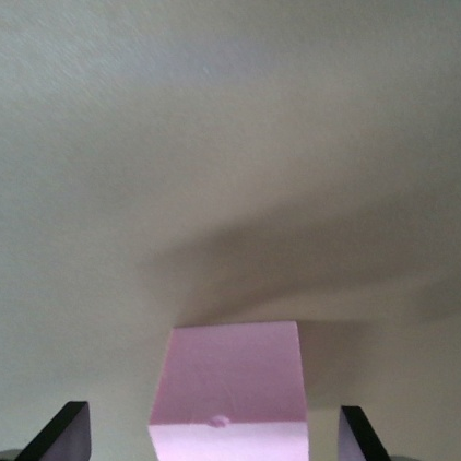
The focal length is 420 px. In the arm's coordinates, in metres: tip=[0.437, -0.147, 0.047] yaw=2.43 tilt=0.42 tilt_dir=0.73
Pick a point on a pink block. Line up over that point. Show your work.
Pink block: pixel (227, 426)
Where the gripper would land: (214, 426)
Gap right in the image ≈ 0.006 m
Gap up in the image ≈ 0.005 m
Image right, in the arm's axes = (cos(yaw), sin(yaw)) = (cos(2.43), sin(2.43)) = (-0.757, 0.653)
Image up, in the arm's axes = (-sin(yaw), cos(yaw)) = (-0.653, -0.757)
Move = gap right × image right + gap up × image up = 0.006 × (-0.757, 0.653) + 0.005 × (-0.653, -0.757) = (-0.008, 0.000) m
New position = tip + move = (0.437, -0.147) + (-0.008, 0.000) = (0.429, -0.147) m
Distance to move = √((-0.008)² + 0.000²) = 0.008 m
Lined up before moving (within 0.02 m)? 0.008 < 0.02, so yes
